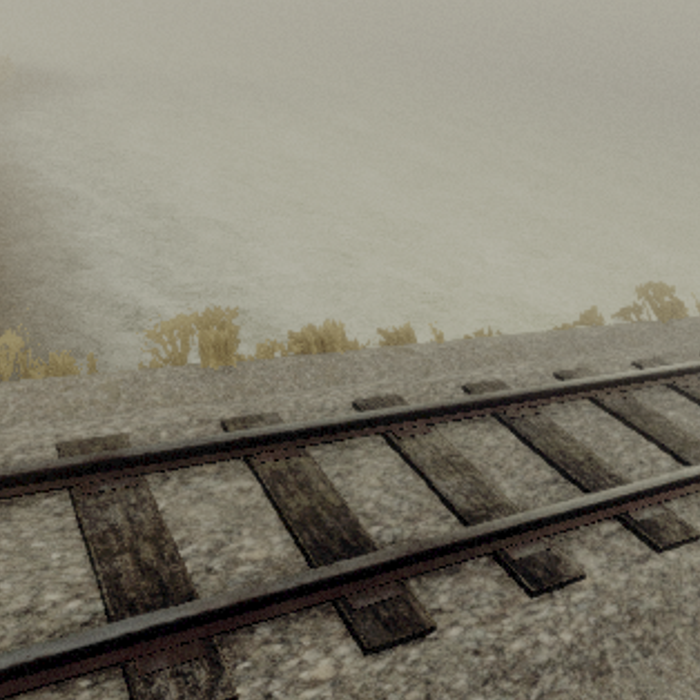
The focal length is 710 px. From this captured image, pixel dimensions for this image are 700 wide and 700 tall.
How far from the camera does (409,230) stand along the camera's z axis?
16.8 meters

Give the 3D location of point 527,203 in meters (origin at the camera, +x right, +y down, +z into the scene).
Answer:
(5.51, -4.70, 22.26)

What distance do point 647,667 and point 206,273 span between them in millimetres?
8458

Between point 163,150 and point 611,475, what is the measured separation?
15.4 metres

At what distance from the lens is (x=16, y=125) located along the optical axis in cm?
1780

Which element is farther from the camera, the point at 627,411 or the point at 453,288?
the point at 453,288

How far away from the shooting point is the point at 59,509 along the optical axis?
17.2 feet

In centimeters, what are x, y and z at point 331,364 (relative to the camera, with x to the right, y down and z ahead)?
(-24, 11, 826)

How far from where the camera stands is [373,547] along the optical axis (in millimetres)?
5510

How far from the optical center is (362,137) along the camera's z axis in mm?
26399

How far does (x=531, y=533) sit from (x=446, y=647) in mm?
1387

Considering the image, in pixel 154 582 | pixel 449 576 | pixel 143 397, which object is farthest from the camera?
pixel 143 397

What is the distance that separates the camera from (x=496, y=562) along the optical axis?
226 inches

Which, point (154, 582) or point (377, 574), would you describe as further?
point (377, 574)

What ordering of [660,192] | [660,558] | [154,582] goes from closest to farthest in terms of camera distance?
[154,582], [660,558], [660,192]

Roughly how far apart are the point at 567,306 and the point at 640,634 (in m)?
9.60

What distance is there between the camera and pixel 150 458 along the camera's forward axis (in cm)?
571

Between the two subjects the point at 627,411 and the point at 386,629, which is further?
the point at 627,411

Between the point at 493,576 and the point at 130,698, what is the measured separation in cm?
267
